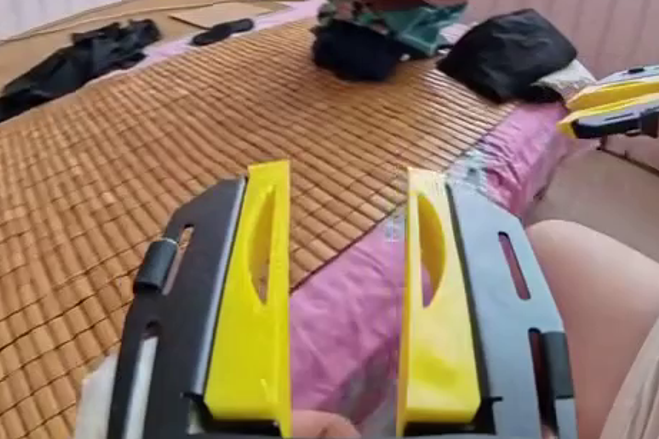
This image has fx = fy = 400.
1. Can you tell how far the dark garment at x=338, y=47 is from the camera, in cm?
105.6
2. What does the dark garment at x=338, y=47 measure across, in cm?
15.1
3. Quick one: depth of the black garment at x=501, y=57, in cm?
103.5
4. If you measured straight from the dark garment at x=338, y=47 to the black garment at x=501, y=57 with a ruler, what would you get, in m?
0.445
